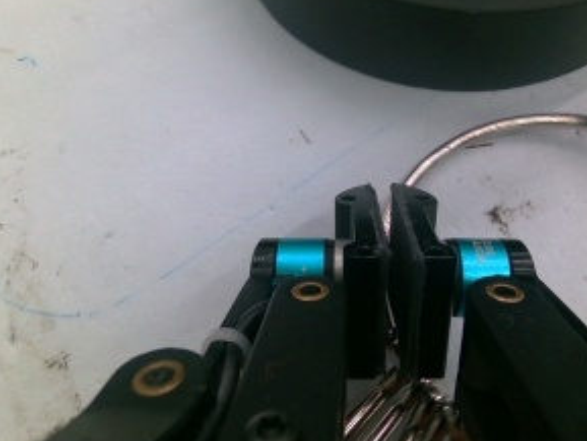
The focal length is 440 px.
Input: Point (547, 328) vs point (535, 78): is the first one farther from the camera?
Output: no
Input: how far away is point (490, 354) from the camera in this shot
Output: ~0.060 meters
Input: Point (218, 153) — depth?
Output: ~0.131 meters
